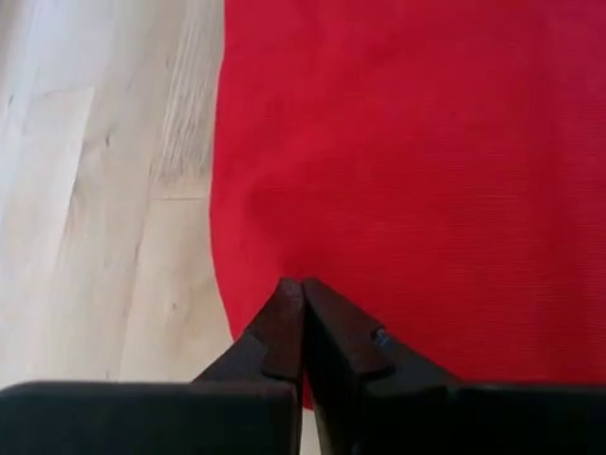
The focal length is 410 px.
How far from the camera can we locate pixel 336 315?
0.268 ft

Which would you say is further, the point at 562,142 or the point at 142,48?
the point at 142,48

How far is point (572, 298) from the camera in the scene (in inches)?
4.13

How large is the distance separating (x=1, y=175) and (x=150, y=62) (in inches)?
4.12

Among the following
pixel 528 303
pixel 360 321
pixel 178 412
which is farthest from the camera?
pixel 528 303

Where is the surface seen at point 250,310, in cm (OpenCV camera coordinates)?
(-1.7, 2.7, 13.1)

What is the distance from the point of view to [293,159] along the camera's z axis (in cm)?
13.8

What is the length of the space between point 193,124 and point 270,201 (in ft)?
0.18

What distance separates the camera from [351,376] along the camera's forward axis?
0.07 metres

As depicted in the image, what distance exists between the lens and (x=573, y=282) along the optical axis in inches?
4.15

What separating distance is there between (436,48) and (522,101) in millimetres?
31

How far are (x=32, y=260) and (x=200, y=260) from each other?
0.09m

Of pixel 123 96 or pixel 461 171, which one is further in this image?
pixel 123 96

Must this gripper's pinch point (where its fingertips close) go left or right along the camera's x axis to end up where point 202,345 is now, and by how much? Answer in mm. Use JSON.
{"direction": "left", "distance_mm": 35}

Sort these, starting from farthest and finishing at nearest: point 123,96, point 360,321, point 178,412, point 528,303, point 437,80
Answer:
point 123,96
point 437,80
point 528,303
point 360,321
point 178,412

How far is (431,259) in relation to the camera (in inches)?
4.64

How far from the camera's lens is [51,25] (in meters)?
0.22

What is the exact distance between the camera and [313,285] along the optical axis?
0.323ft

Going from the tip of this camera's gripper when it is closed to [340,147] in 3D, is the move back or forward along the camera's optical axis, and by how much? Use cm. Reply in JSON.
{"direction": "forward", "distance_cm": 2.5}

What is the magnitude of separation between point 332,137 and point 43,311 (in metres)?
0.14

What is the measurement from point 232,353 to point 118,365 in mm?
108

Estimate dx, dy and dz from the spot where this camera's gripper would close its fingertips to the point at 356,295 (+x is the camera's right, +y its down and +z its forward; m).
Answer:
(0.015, 0.000, 0.012)

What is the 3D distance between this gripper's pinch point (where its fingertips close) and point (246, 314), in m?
0.03

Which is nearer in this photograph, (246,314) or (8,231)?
(246,314)

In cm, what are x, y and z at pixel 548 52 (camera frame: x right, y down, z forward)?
(6.8, -4.9, 12.0)

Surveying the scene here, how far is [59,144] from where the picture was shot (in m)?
0.19

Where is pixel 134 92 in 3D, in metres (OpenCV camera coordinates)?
(-0.077, -0.061, 0.180)
